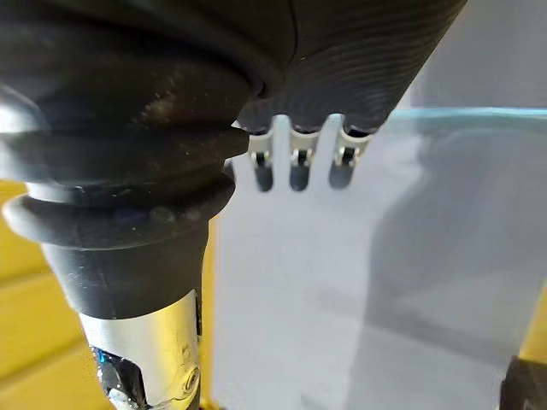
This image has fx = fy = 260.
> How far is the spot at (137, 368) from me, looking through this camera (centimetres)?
About 6.9 cm from the camera.
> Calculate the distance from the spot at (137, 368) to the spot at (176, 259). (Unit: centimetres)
It's about 3.3 cm.
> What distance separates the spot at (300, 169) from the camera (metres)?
0.186 m.
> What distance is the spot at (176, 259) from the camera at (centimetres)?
Estimated at 6.3 cm.
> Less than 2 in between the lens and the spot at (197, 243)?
no
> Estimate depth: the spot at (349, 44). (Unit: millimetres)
I'd say 64 mm.
